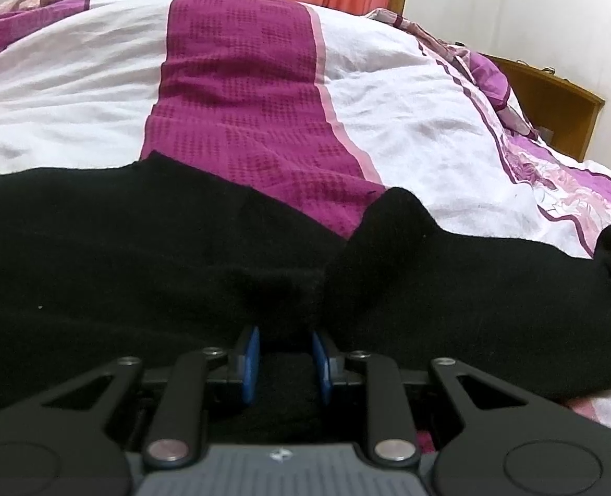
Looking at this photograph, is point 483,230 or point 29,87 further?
point 29,87

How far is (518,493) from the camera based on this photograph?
0.04 metres

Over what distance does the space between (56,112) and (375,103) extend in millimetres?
360

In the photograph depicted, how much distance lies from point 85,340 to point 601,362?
248mm

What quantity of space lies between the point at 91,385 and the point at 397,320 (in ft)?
0.45

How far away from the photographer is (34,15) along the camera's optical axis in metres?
0.42

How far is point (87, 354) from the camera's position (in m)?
0.12

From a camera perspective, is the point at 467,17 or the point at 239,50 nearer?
the point at 239,50

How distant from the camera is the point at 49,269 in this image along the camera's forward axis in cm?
15.2

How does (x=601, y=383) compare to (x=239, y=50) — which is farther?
(x=239, y=50)

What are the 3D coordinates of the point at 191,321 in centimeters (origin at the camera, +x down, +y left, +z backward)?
(3.1, 4.7, -15.5)

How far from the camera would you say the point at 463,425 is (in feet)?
0.21

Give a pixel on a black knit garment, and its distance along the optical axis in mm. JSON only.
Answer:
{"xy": [66, 257], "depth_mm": 160}

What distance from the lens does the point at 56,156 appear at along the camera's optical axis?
0.26 m

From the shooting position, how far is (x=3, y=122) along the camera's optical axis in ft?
0.97

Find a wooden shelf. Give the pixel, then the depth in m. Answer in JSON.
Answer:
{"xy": [558, 106], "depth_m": 1.790}

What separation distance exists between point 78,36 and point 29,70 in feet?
0.27

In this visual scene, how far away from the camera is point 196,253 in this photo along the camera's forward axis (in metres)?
0.20

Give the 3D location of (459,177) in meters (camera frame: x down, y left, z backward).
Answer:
(-0.068, -0.149, -0.352)
